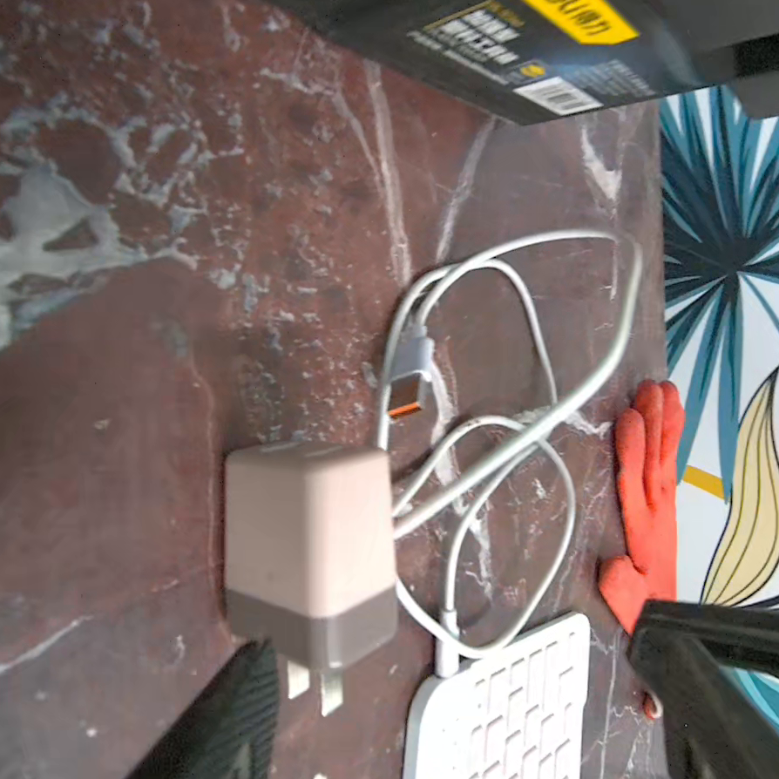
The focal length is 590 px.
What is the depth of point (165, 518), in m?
0.142
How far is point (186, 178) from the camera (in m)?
0.147
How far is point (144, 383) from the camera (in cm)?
13.8
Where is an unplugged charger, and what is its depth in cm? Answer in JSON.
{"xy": [307, 543], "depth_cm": 13.2}
